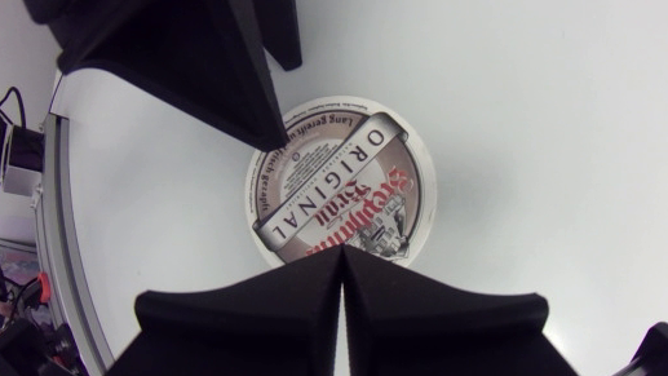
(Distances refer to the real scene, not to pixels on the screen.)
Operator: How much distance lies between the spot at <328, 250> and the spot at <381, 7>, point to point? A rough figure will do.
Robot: 5 inches
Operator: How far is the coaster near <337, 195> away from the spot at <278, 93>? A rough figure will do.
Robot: 3 inches
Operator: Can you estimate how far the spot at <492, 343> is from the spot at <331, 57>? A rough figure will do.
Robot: 6 inches
